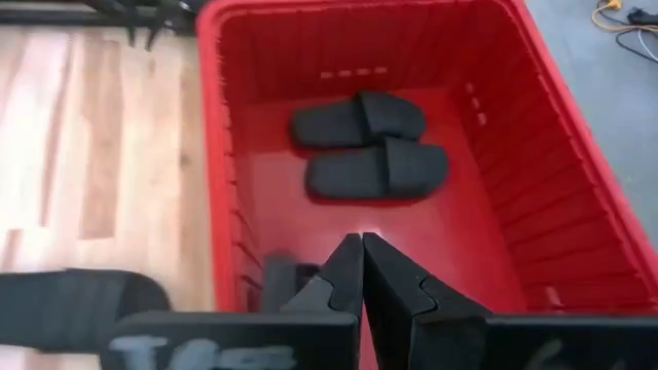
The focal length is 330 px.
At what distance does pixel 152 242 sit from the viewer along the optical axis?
19.02 inches

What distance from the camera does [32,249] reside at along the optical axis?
45.1 centimetres

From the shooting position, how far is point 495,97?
51.7cm

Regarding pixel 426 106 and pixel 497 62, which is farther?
pixel 426 106

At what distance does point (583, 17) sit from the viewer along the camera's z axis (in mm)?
2185

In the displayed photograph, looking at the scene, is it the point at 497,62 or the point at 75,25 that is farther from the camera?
the point at 75,25

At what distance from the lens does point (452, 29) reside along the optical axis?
510mm

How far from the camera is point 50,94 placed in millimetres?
547

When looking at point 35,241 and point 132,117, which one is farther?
point 132,117

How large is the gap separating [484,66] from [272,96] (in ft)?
1.154

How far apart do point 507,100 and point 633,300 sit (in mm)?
294

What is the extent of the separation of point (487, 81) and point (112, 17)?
0.675 m

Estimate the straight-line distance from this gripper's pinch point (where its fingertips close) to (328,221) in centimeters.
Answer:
42.4

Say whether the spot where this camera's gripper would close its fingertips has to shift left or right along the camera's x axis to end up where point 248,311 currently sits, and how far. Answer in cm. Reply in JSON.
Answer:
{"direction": "left", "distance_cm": 8.9}

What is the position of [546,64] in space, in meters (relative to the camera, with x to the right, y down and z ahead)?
(0.278, -0.158, 0.425)

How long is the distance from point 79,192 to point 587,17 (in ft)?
9.567

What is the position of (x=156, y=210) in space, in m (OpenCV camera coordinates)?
(-0.264, 0.035, 0.503)

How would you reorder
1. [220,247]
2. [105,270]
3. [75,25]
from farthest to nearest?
1. [75,25]
2. [105,270]
3. [220,247]

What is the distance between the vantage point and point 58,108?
53.9cm

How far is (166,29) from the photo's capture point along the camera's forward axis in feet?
1.955

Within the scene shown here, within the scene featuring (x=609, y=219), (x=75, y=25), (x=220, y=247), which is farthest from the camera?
(x=75, y=25)

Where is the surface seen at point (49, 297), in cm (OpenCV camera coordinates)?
(-34.2, 13.4, 40.0)

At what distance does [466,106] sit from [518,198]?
192 millimetres

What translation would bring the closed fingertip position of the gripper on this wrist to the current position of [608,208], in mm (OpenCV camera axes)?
(300, 5, 260)

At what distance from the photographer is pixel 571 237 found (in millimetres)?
419

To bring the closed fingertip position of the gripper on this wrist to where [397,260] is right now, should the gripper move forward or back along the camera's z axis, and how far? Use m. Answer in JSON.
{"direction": "back", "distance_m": 0.027}

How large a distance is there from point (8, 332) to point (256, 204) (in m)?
0.327
